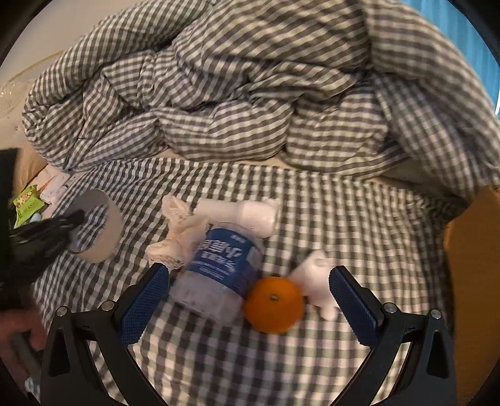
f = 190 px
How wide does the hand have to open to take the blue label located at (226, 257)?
5.6 centimetres
